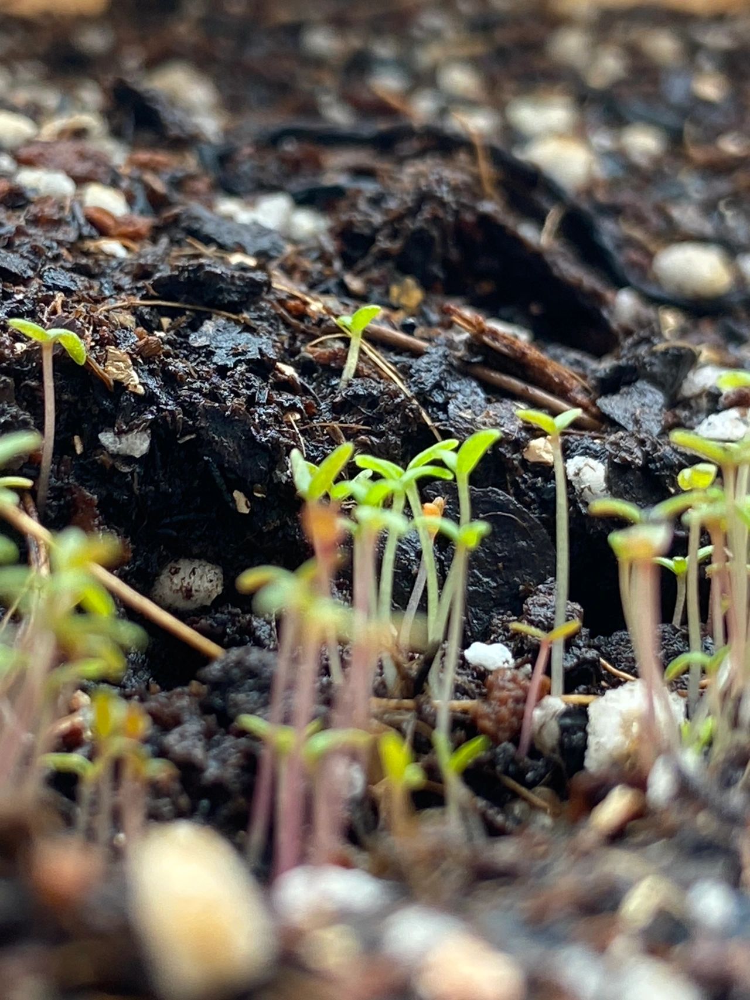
max dimension of the tiny sprout at (x=560, y=525):
2 centimeters.
greater camera distance (the tiny sprout at (x=560, y=525), the white stone at (x=327, y=894)):
The tiny sprout.
